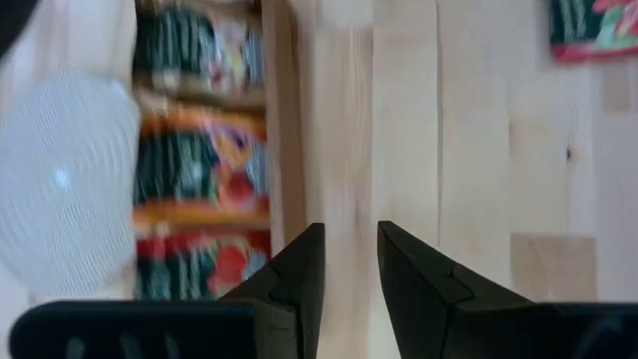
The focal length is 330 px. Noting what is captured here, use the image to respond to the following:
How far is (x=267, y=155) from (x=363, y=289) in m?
0.11

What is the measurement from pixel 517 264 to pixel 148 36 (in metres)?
0.27

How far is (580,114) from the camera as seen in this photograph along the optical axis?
0.651 feet

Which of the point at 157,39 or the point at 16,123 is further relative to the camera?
the point at 16,123

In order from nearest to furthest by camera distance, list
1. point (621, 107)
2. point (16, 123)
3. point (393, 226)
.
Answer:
point (393, 226)
point (621, 107)
point (16, 123)

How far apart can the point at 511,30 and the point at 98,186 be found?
33.6 centimetres

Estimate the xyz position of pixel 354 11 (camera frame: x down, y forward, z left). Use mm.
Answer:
(-124, 242, -26)

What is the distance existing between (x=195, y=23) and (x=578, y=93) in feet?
0.79

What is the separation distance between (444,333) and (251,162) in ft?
0.55

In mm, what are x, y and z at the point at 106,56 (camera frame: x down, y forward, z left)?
(-111, 298, 193)

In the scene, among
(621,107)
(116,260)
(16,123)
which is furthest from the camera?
(16,123)

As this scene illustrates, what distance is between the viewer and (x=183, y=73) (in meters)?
0.20

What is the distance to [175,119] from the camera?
0.19 meters

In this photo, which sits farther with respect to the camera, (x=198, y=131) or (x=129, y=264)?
(x=129, y=264)

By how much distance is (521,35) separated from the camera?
8.30 inches

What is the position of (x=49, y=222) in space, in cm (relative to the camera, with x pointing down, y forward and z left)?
(3.7, 28.9, 23.7)

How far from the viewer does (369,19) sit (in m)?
0.24

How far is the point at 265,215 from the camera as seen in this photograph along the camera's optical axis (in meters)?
0.21

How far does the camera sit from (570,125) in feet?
0.65

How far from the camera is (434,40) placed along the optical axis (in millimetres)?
225

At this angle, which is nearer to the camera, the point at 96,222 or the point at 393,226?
the point at 393,226

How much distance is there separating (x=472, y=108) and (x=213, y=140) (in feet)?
0.55

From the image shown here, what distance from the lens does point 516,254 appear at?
0.20 m
